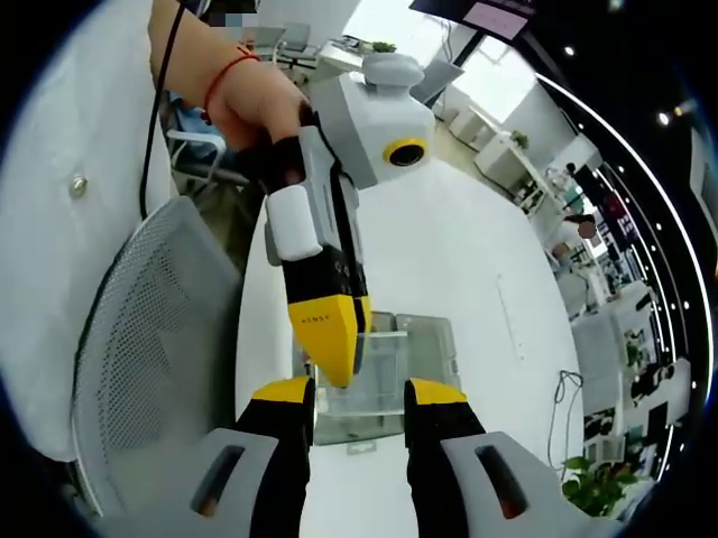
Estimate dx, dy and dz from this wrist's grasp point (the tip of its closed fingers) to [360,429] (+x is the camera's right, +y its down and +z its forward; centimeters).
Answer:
(-0.3, 13.3, 12.7)

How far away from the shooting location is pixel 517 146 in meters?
3.049

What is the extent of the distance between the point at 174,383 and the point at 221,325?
0.337 feet

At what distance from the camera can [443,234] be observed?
1.764ft

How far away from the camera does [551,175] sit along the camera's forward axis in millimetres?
2775

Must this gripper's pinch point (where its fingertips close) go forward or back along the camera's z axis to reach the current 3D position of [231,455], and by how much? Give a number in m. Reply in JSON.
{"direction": "back", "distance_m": 0.077}

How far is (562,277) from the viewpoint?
174.1cm

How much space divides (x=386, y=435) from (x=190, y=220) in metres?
0.309

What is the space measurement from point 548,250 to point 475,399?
6.333 feet

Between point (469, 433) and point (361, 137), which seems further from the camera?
point (361, 137)

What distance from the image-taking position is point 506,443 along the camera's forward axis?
47 mm

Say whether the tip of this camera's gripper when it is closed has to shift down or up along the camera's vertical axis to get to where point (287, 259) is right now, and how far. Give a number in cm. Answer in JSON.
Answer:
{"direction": "up", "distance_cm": 6.9}

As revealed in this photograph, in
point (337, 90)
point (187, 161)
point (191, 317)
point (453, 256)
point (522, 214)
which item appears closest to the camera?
point (337, 90)

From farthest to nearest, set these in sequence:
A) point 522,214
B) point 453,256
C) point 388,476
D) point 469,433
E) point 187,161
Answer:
point 522,214 → point 187,161 → point 453,256 → point 388,476 → point 469,433

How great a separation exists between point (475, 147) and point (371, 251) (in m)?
4.853

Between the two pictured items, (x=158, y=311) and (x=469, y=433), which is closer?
(x=469, y=433)

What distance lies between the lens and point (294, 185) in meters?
0.100

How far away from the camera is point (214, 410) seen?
0.654ft

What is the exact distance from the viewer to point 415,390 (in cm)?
9.2

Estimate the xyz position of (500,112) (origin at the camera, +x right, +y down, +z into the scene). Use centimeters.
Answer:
(305.8, -351.8, 356.7)

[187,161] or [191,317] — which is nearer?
[191,317]

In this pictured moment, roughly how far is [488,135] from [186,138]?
4718 millimetres

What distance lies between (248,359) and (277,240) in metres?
0.208

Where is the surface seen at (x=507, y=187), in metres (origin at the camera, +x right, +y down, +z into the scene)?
(2.586, -1.525, 3.375)

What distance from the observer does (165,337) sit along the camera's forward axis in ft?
0.515

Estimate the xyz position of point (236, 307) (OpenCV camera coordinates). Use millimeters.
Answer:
(-162, 43, 281)

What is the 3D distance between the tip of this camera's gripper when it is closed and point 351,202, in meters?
0.118
